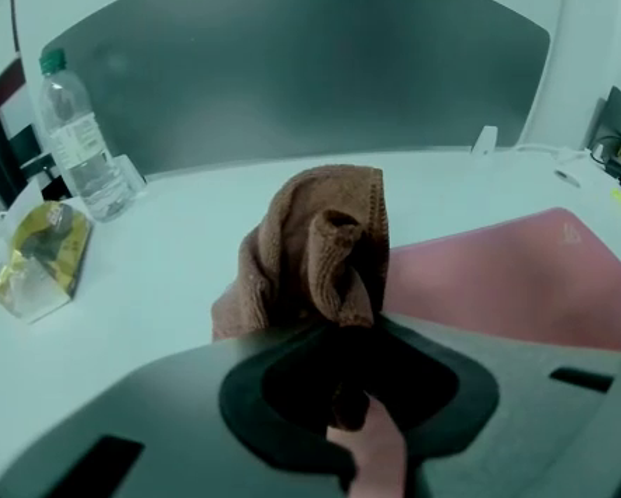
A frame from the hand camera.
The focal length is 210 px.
Q: Looking at this photo, what's the depth of the spot at pixel (415, 222)? Use metres.
A: 0.192 m
Q: Give me the depth of the spot at pixel (257, 174). Use metres.
A: 0.273 m
Q: I wonder if the spot at pixel (381, 46) is further away from the camera than the spot at pixel (293, 153). (Y/N)
A: N
